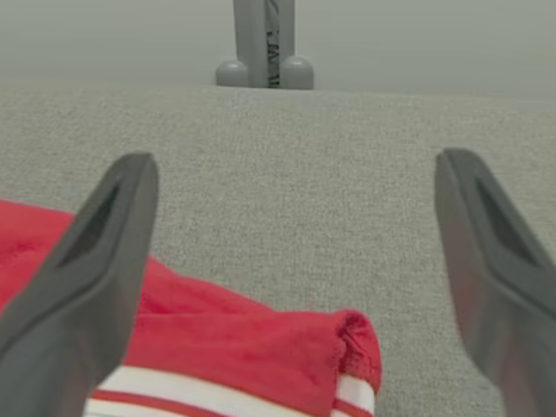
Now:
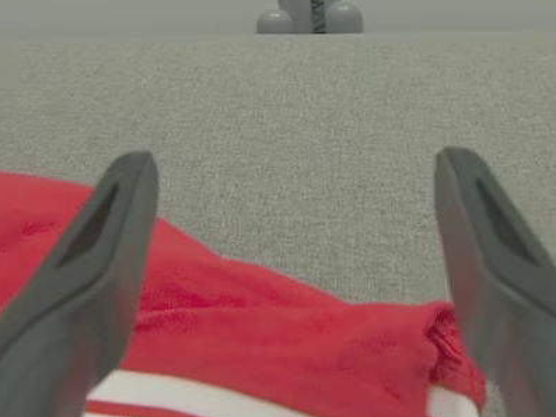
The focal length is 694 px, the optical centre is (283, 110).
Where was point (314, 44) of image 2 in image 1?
[267, 97]
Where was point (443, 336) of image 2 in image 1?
[351, 336]
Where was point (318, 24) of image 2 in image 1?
[273, 75]
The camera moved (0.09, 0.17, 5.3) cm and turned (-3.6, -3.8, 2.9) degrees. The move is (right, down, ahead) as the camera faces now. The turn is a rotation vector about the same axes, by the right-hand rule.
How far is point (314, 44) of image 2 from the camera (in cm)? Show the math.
Match in image 1: (267, 97)
Lens distortion: small
With the camera's turn undone = (267, 97) rotated by (3.6, 3.8, -2.9) degrees = (311, 53)
Disparity in y = 53 − 44 = 9 px, too small to triangulate
Estimated depth ≈ 42.0 cm
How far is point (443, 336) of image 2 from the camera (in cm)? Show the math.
Match in image 1: (351, 336)
Lens distortion: small
With the camera's turn undone = (351, 336) rotated by (3.6, 3.8, -2.9) degrees = (406, 286)
Disparity in y = 286 − 336 = -50 px
Pixels from centre = 286 − 110 = 176 px
Depth = (focal length × move down − pixels from centre × move ahead) ÷ disparity = (694 × 0.17 − 176 × 5.3) ÷ (-50) = (117.98 − 932.8) ÷ (-50) = -814.82 ÷ (-50) = 16.3 cm
